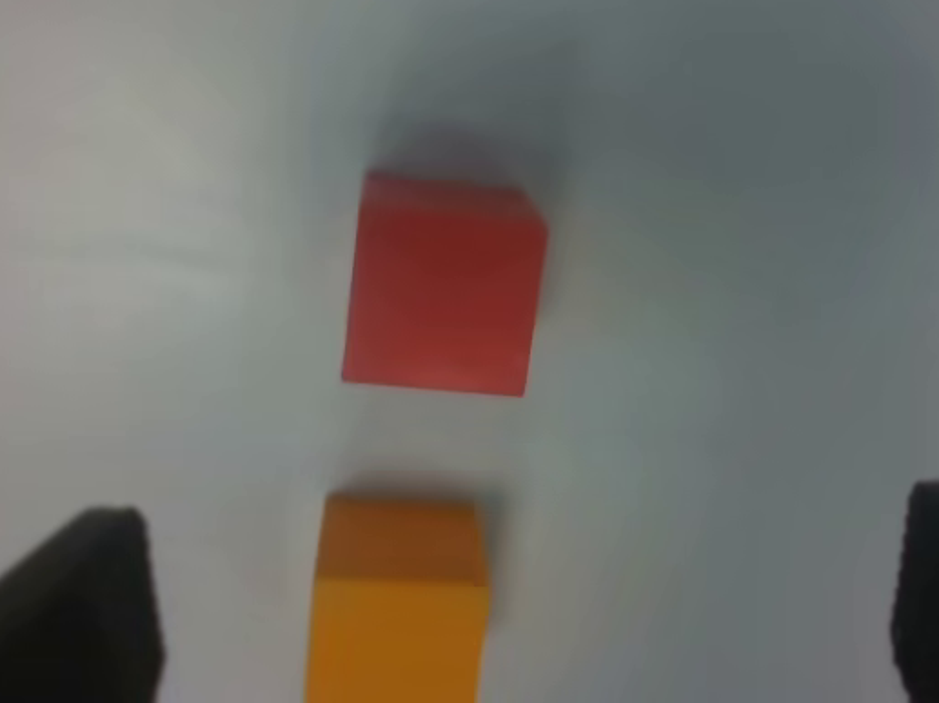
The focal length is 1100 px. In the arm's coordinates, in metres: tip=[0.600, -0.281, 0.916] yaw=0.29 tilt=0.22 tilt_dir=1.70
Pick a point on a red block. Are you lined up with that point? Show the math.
Red block: pixel (444, 282)
Where the gripper would land: (450, 306)
Error right in the image ~ -0.001 m
Error up in the image ~ 0.006 m
Image right, in the arm's axes = (cos(yaw), sin(yaw)) = (cos(0.29), sin(0.29)) = (0.958, 0.286)
Image up, in the arm's axes = (-sin(yaw), cos(yaw)) = (-0.286, 0.958)
Move = error right * image right + error up * image up = -0.001 * (0.958, 0.286) + 0.006 * (-0.286, 0.958) = (-0.003, 0.005) m
New position = tip + move = (0.600, -0.281) + (-0.003, 0.005) = (0.597, -0.276) m
Length of the move = sqrt((-0.003)**2 + 0.005**2) = 0.006 m
Lined up (within 0.02 m)? 0.006 < 0.02, so yes
